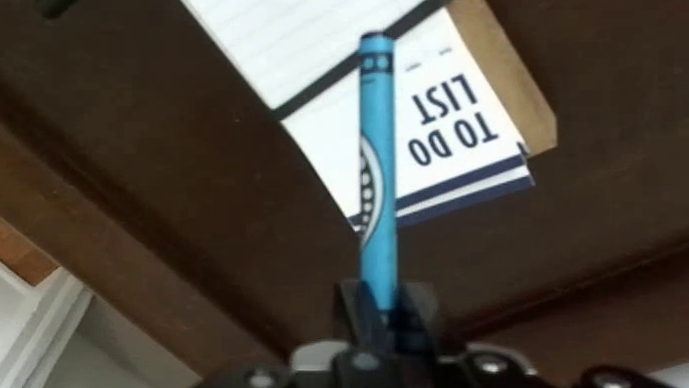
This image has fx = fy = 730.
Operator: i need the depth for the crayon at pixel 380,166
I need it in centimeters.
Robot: 17.0
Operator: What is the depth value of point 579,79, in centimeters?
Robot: 26.7
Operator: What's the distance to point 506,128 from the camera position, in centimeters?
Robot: 25.2
